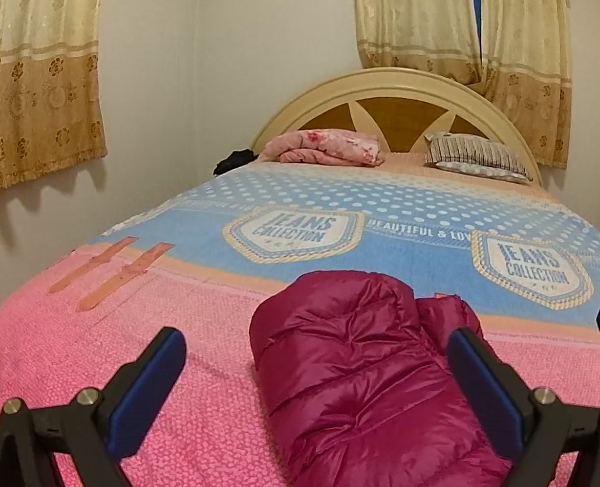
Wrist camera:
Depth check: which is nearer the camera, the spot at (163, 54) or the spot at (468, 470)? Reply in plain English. Should be the spot at (468, 470).
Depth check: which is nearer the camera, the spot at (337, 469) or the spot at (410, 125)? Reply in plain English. Should be the spot at (337, 469).
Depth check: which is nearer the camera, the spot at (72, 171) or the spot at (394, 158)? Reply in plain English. Should be the spot at (72, 171).
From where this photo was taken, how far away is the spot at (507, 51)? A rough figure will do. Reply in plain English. About 4 feet.
